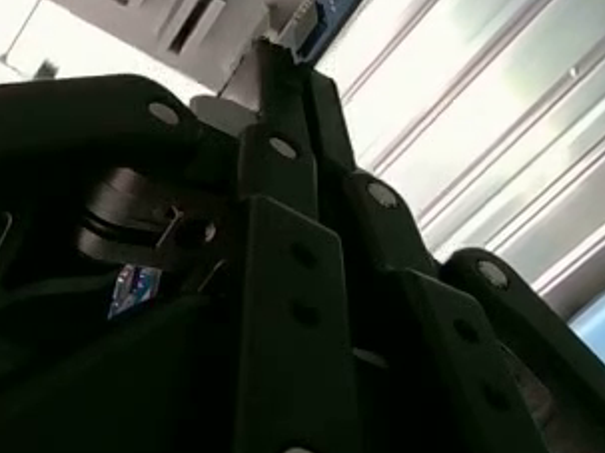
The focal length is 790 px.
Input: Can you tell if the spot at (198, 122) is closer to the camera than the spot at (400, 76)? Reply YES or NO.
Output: YES
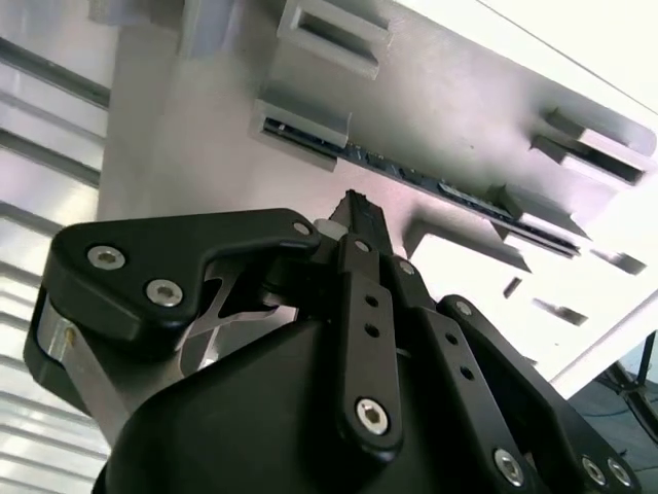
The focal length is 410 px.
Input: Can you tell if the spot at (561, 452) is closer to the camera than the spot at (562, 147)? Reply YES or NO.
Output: YES
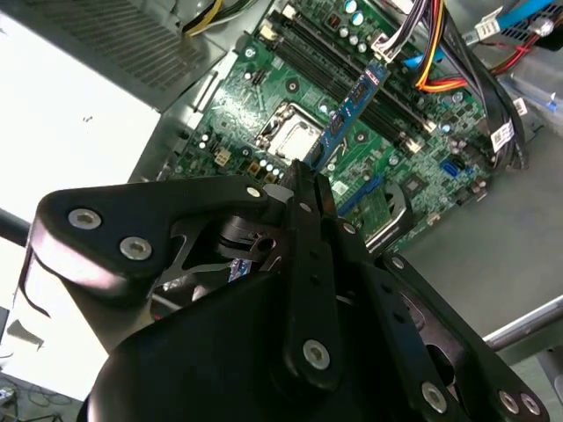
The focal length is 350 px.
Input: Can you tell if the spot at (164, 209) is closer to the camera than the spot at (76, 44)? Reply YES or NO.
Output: YES
